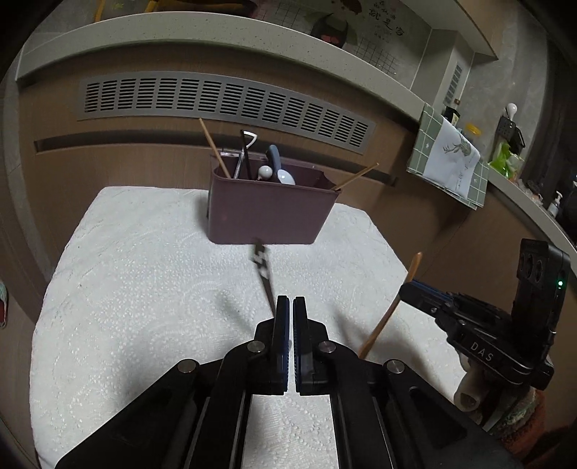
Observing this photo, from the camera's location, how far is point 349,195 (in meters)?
0.518

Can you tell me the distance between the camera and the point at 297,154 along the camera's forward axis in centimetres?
41.3

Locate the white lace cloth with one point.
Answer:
(144, 289)

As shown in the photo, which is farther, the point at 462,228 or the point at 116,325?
the point at 462,228

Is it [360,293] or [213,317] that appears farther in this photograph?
[360,293]

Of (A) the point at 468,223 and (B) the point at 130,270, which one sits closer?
(B) the point at 130,270

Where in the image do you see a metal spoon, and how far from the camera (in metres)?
(265,274), 0.295 metres

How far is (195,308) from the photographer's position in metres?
0.223

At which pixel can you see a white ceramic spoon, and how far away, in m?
[285, 177], 0.314 m

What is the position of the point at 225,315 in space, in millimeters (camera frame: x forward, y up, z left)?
(230, -79, 71)

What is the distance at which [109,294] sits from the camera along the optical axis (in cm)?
18.7

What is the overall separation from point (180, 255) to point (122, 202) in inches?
6.67

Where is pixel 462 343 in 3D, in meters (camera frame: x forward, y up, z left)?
(0.109, -0.070, -0.122)

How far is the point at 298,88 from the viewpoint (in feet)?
1.049

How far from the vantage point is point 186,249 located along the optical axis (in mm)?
281

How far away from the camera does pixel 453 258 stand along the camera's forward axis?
0.718 m

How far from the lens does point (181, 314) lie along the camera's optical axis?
0.693 ft

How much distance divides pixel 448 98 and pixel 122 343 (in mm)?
1413

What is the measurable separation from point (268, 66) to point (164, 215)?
301mm

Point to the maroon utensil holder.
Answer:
(271, 217)

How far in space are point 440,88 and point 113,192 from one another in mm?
1321

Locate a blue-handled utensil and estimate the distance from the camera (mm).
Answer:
[272, 155], 308 mm
